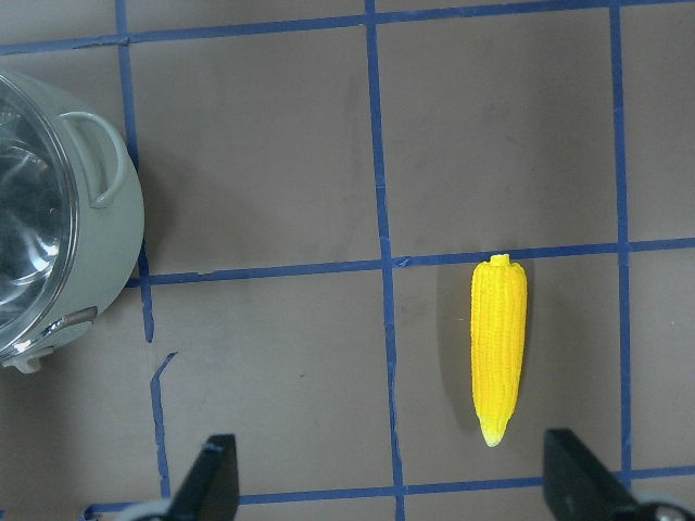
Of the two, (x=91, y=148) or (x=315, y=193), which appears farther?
(x=315, y=193)

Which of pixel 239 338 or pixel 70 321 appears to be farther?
pixel 239 338

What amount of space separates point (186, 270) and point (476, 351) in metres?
0.295

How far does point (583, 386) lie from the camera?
512mm

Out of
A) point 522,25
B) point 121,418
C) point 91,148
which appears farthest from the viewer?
point 121,418

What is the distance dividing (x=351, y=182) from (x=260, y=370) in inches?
8.32

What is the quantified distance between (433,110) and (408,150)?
1.79 inches

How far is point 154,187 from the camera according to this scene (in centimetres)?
50.0

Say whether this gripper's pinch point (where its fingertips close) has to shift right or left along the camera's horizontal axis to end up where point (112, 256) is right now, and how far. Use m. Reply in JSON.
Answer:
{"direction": "left", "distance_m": 0.211}

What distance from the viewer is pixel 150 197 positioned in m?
0.501

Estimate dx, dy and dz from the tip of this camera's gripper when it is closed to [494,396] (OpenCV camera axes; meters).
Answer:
(0.125, 0.069, 0.313)

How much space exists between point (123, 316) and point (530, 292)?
41.1cm

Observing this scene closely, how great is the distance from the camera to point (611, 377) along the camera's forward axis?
0.511m

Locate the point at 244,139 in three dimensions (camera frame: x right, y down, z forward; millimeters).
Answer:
(-102, -121, 495)

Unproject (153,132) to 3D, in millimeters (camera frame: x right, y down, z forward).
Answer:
(-192, -127, 496)

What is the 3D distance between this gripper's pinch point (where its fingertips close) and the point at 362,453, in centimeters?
38.5

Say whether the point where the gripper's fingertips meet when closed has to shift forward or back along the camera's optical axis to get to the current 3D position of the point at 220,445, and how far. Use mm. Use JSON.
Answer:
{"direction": "back", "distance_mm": 19}

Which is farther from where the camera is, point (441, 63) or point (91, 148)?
point (441, 63)

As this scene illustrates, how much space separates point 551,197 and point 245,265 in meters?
0.310

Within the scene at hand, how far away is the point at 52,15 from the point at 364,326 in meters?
0.431

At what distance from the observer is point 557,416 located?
1.688ft

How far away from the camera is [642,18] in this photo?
1.579ft

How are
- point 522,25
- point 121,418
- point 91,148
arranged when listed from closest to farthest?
point 91,148 → point 522,25 → point 121,418

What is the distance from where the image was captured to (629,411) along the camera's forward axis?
513mm

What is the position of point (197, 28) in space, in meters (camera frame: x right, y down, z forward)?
(-0.147, -0.227, 0.487)

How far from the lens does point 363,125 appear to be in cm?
49.3

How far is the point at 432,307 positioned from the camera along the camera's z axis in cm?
50.7
